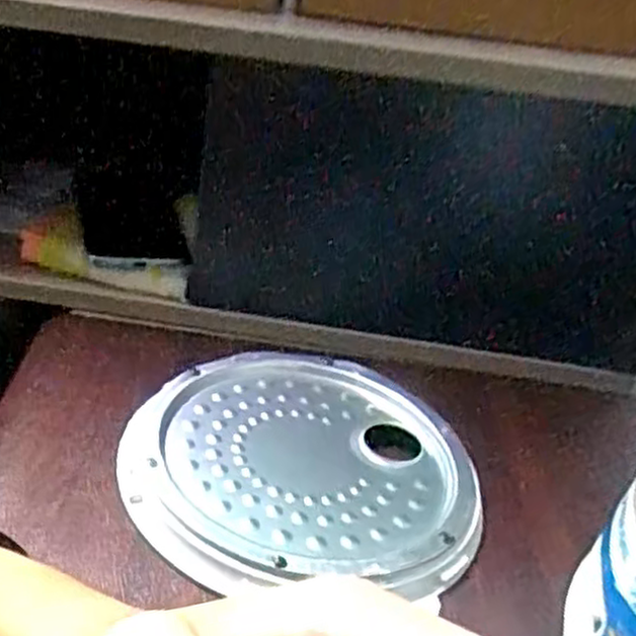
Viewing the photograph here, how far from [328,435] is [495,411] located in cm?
17.8

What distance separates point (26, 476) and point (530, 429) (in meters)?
0.362

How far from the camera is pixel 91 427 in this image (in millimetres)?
451

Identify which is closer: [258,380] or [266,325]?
[258,380]

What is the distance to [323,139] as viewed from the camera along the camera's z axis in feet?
1.725

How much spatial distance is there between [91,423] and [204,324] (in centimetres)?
13.8

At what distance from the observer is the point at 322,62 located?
0.491 metres

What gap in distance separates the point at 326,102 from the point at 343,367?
0.164 meters

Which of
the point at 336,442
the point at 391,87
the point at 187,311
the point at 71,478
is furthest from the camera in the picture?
the point at 187,311

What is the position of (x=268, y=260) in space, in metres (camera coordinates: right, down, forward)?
(-0.035, -0.039, 0.558)

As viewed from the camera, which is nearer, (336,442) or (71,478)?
(71,478)

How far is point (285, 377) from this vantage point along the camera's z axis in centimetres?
50.2

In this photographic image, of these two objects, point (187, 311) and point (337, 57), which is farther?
point (187, 311)

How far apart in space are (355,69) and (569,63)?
12.8 centimetres

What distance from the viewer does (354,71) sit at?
1.632 ft

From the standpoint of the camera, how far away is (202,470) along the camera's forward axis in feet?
1.370

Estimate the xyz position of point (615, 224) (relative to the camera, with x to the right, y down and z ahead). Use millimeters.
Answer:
(186, -57, 555)

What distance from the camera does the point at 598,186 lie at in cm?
54.6

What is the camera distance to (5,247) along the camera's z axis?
1.972ft

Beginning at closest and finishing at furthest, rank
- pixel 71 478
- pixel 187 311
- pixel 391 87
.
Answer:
pixel 71 478 → pixel 391 87 → pixel 187 311

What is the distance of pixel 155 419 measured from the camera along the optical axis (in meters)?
0.436

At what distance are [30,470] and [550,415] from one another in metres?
0.369

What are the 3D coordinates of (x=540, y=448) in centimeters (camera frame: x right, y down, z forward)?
(15.7, 9.6, 59.7)
